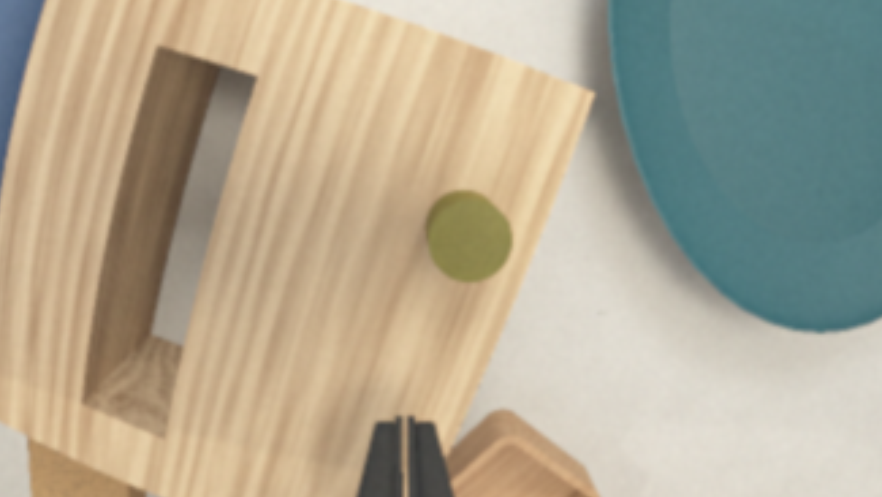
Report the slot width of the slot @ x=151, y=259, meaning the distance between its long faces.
2.6 centimetres.
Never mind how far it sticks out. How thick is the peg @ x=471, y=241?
1.7 centimetres.
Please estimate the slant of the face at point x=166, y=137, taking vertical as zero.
0°.
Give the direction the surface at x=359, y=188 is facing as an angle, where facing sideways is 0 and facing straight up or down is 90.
90°.
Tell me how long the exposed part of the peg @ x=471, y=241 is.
1.4 centimetres.
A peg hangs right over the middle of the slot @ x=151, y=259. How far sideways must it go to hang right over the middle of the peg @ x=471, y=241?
7.5 centimetres.
